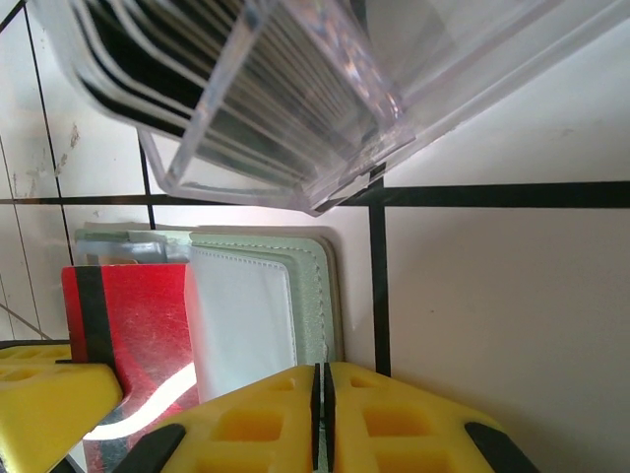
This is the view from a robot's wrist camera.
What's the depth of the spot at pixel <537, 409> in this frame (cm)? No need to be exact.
7 cm

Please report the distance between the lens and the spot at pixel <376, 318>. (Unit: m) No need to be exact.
0.09 m

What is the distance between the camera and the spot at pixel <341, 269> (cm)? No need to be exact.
9 cm

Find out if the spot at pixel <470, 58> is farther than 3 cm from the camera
yes

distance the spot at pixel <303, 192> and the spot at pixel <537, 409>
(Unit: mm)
62 mm

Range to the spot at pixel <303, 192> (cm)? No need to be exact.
9 cm

